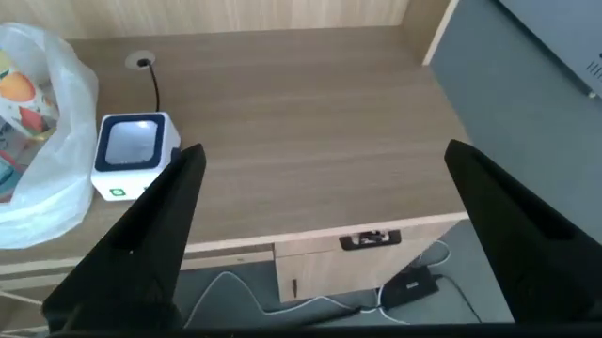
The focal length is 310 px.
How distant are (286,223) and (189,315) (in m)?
0.805

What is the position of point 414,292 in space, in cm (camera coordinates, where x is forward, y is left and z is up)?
(115.0, -42.6, -48.2)

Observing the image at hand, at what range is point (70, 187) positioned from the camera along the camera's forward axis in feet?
1.236

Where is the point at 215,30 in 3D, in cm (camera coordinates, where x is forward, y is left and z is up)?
(65.0, 18.3, 28.8)

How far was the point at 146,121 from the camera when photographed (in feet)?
1.441

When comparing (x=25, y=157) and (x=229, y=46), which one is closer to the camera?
(x=25, y=157)

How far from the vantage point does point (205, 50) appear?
0.631 m

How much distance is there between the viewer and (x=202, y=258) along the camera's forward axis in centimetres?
50.3

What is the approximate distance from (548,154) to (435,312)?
43.71 inches

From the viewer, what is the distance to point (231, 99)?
563 mm

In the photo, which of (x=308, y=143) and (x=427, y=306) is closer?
(x=308, y=143)

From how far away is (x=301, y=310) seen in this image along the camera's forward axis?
108.0 centimetres

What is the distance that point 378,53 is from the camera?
66.4cm

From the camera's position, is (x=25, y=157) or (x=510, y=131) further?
(x=510, y=131)

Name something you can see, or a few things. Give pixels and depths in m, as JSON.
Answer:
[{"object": "scanner", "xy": [132, 151], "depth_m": 0.416}, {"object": "bag", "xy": [42, 178], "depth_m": 0.362}]

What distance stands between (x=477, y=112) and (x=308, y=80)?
1.483 metres

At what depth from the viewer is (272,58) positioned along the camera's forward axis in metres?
0.632

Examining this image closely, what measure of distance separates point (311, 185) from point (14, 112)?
17.50 inches
